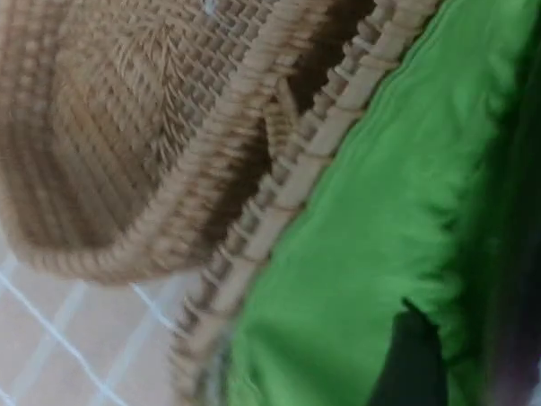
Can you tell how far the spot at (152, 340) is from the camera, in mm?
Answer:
376 mm
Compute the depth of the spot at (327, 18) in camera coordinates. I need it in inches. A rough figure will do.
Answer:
8 in
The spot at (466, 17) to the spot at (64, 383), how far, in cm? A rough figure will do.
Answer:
29 cm
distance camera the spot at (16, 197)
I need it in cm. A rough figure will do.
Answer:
30 cm
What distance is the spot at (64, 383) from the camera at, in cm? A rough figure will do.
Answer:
40 cm
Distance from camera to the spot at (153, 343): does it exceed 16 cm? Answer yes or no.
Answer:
yes
